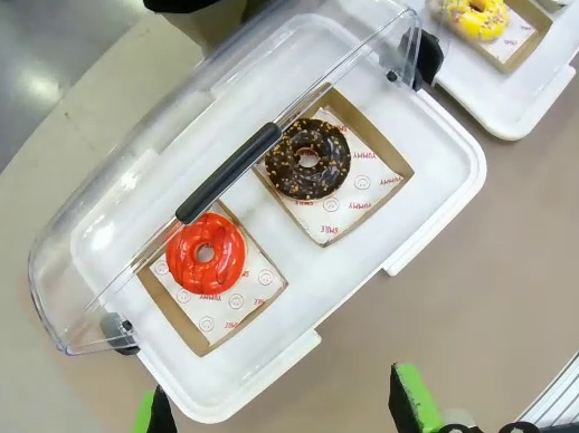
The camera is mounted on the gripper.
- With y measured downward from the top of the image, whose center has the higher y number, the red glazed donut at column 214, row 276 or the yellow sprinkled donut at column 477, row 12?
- the red glazed donut
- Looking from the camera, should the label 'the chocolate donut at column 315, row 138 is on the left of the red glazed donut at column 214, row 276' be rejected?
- yes
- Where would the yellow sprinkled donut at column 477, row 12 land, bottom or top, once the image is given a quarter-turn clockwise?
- bottom
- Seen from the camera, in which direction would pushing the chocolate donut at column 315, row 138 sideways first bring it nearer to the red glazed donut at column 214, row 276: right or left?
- left
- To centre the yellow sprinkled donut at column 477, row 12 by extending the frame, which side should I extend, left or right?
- right
